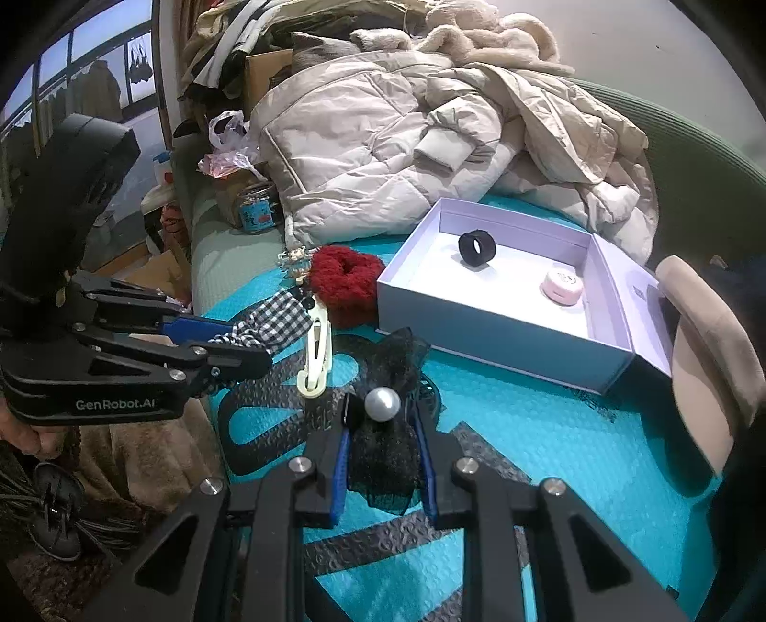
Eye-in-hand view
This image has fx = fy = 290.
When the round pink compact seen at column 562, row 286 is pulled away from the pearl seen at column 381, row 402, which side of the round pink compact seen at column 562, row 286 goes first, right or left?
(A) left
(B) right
(B) right
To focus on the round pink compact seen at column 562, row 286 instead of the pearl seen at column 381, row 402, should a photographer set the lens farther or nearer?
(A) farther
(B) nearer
(A) farther
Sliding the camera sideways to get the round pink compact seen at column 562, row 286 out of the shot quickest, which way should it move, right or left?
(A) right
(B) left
(B) left
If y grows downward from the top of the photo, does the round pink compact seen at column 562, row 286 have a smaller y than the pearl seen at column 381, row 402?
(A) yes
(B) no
(A) yes
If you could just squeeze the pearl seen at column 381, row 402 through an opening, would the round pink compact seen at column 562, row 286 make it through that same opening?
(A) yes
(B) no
(B) no
